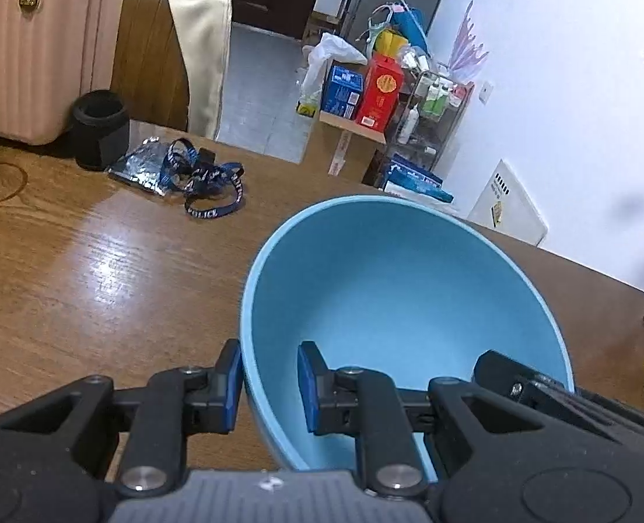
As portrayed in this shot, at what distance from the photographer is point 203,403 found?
98mm

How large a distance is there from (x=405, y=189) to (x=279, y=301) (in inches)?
66.77

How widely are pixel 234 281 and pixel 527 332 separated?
0.261 m

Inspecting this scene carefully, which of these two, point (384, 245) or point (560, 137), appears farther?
point (560, 137)

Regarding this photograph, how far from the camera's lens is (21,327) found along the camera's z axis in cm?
26.9

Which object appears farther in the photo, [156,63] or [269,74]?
[269,74]

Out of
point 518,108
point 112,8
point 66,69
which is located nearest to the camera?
point 66,69

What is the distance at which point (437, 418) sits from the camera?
3.89 inches

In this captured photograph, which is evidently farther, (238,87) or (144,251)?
(238,87)

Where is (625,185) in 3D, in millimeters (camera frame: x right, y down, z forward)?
(757, -175, 879)

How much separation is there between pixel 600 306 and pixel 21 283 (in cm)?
76.0

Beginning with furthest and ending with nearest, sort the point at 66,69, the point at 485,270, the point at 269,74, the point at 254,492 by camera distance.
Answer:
the point at 269,74 > the point at 66,69 > the point at 485,270 > the point at 254,492

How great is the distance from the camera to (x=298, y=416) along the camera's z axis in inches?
6.93

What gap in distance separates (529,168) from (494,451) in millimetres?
1457

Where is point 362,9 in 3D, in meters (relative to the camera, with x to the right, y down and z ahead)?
(0.315, -1.700, 2.613)

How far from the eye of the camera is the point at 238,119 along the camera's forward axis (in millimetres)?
2450

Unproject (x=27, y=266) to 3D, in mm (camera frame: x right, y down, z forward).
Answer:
(-248, 6, 311)

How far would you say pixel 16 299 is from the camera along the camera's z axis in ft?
0.932

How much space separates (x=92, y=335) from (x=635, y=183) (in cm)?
110.7

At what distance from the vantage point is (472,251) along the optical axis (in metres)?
0.215

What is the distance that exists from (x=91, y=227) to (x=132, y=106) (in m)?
0.369

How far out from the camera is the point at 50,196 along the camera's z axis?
0.381 meters

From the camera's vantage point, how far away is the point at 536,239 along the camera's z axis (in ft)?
3.910
